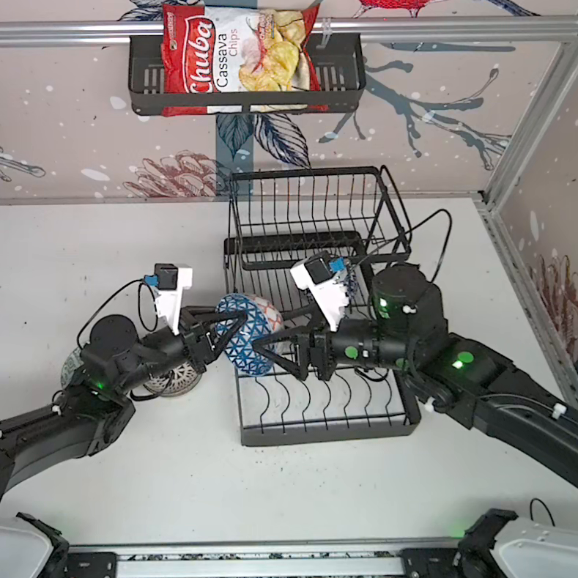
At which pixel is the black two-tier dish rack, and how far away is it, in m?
(278, 406), 0.915 m
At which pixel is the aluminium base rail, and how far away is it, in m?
(319, 567), 1.329 m
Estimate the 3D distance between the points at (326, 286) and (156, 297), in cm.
22.2
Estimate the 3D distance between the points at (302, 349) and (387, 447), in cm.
36.0
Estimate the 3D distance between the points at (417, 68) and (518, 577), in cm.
83.7
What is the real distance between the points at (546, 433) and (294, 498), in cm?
45.0
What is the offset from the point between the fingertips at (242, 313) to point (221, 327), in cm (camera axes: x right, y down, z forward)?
-2.9, 2.2, 0.6
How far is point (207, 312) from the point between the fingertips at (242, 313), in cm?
4.9
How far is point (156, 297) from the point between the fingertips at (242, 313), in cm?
13.2
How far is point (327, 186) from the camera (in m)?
0.92
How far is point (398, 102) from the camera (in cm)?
109.4
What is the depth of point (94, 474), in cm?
84.8
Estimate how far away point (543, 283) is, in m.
1.10
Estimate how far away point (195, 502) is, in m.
0.84
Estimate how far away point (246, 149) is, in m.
1.19
